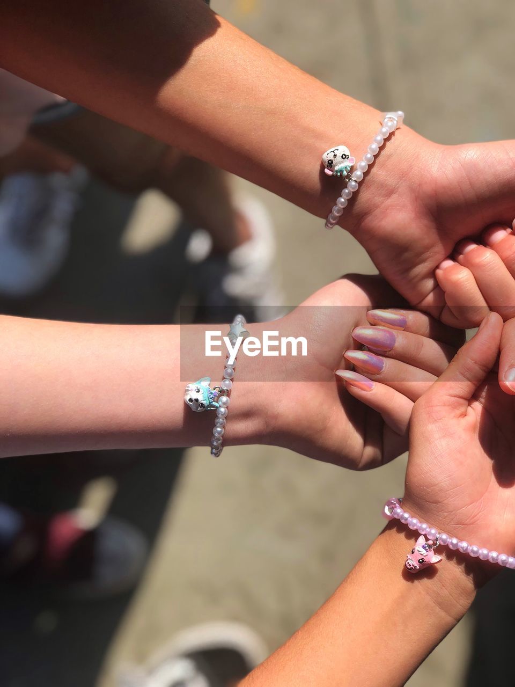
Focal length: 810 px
Input: Compute the depth of the beaded bracelet @ (217, 394) in camera coordinates.
Output: 29.8 cm.
Input: How far back from the lens is the white pearl bracelet @ (226, 389)?
Output: 30.1 cm.
